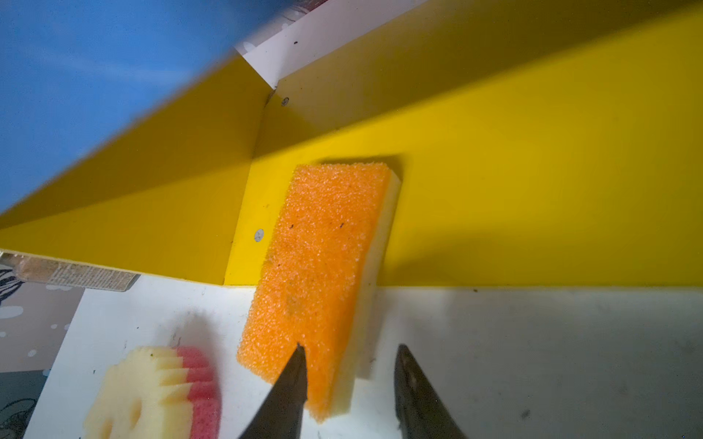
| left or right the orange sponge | left |
